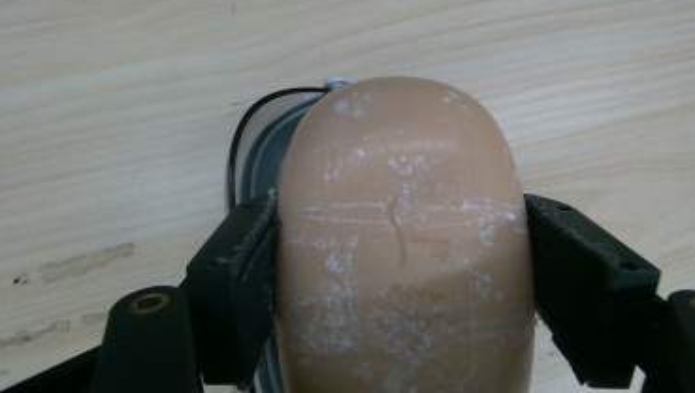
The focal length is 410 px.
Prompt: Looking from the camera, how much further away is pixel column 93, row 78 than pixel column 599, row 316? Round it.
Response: Around 5 inches

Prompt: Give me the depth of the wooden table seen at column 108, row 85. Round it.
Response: Around 8 inches

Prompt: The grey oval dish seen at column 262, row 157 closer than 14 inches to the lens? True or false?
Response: True

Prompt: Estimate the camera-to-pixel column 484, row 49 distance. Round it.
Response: Around 8 inches

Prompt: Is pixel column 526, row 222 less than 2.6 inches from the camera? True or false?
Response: False

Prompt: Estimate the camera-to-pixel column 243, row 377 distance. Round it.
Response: Around 3 inches

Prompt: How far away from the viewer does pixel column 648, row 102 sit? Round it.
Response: Around 8 inches

